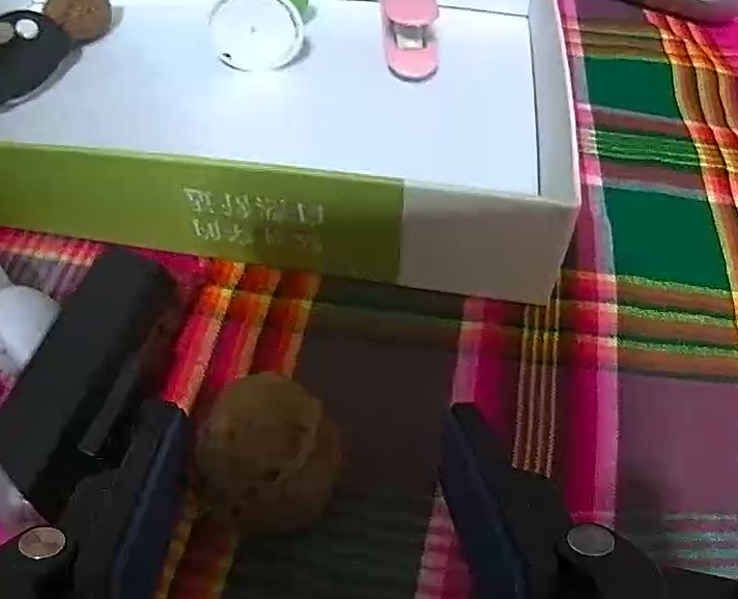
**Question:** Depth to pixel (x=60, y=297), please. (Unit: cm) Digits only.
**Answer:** 15.6

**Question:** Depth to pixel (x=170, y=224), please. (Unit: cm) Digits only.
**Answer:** 15.2

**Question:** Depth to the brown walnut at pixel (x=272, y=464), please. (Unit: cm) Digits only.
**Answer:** 10.7

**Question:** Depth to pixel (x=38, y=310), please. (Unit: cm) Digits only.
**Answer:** 12.9

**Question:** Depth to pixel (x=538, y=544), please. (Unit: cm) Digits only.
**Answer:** 8.1

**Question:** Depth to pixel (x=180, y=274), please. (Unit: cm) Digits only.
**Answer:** 16.0

